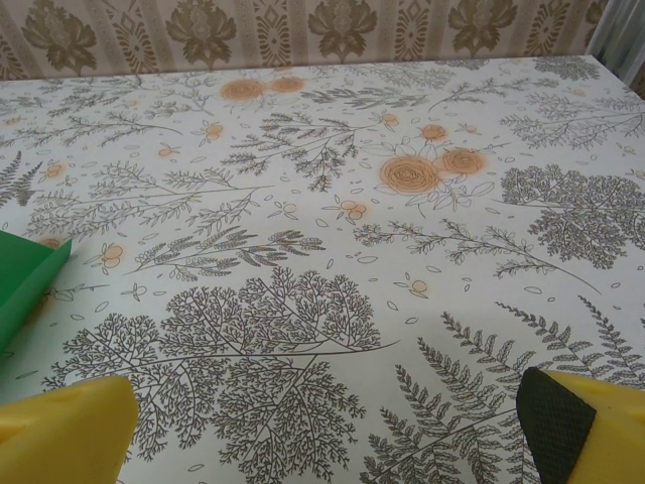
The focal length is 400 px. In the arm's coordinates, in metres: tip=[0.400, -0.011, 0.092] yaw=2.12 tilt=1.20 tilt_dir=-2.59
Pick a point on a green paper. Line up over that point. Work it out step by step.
Green paper: at (30, 264)
Where the gripper would land: (335, 474)
Gap right in the picture ~ -0.160 m
Gap up in the picture ~ 0.098 m
Picture right, in the arm's axes = (cos(yaw), sin(yaw)) = (cos(2.12), sin(2.12)) = (-0.522, 0.853)
Picture up, in the arm's axes = (-sin(yaw), cos(yaw)) = (-0.853, -0.522)
Move = gap right * picture right + gap up * picture up = -0.160 * (-0.522, 0.853) + 0.098 * (-0.853, -0.522) = (0.000, -0.188) m
Target = tip + move = (0.400, -0.011) + (0.000, -0.188) = (0.400, -0.199) m
Length of the move = sqrt(0.000**2 + (-0.188)**2) = 0.188 m
Lined up before moving (within 0.02 m)? 0.188 >= 0.02, so no
